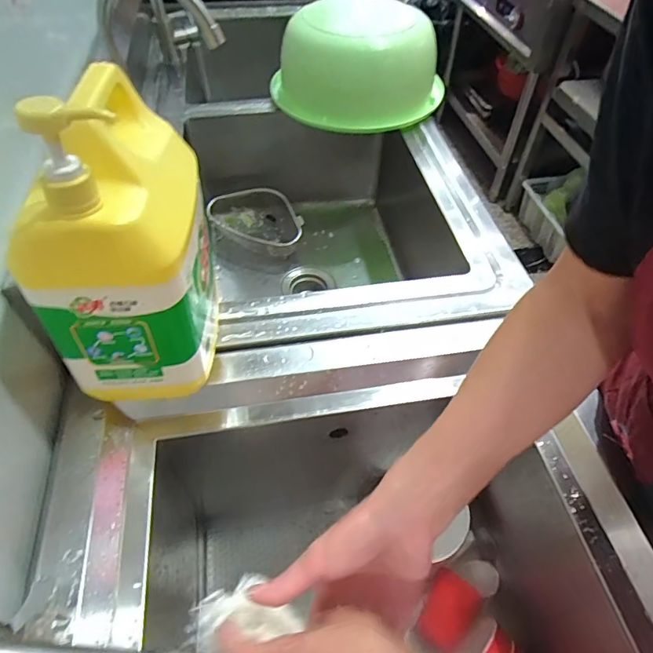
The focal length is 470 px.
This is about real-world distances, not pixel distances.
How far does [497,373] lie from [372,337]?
0.765 feet

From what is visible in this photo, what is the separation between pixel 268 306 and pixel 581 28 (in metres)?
1.59

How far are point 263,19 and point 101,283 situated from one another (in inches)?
50.54

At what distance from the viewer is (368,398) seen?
533mm

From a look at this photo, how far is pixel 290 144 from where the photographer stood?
3.423 ft

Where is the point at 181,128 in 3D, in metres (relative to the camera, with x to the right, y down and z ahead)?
(-0.283, -0.387, 0.910)

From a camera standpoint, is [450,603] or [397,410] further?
[450,603]

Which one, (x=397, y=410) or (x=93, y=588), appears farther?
(x=397, y=410)

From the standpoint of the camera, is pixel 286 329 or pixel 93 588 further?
pixel 286 329

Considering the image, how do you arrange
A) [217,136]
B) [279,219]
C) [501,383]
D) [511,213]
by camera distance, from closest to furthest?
[501,383] < [217,136] < [279,219] < [511,213]

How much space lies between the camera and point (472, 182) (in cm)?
219.1

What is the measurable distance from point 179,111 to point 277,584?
884mm

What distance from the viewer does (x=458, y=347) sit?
56.0cm

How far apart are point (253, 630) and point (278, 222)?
2.766 feet

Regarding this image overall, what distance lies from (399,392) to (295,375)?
4.80 inches

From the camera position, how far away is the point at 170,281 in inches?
14.64

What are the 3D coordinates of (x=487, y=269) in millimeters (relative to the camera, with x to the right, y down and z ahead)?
(224, -79, 650)

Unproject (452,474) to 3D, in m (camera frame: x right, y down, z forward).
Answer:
(0.091, 0.107, 0.337)

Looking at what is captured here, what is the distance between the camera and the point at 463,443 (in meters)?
0.34

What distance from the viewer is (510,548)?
0.62 metres

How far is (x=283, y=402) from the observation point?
525 millimetres

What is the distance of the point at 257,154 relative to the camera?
1030 mm

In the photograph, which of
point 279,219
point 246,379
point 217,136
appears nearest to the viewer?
point 246,379
